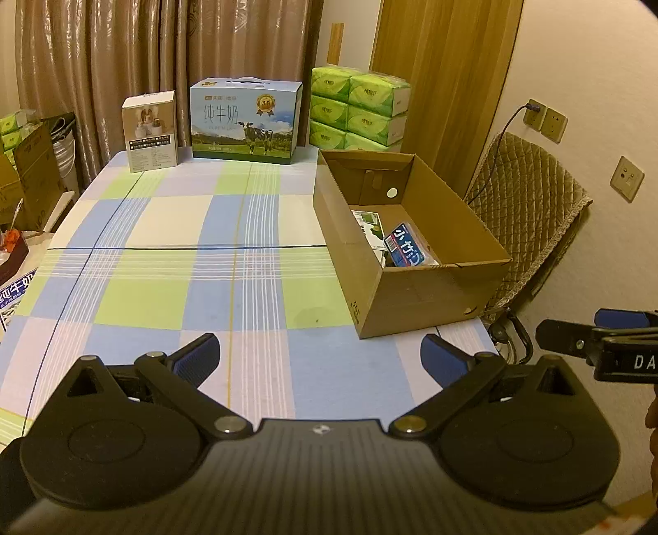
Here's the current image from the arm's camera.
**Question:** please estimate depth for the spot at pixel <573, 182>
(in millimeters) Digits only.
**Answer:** 590

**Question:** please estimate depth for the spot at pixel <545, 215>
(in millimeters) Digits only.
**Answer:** 686

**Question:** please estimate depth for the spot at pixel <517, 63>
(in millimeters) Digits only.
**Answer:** 729

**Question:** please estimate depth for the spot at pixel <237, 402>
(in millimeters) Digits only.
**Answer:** 324

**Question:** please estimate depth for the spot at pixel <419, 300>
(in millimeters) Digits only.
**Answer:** 381

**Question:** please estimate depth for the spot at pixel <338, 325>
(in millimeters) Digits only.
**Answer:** 429

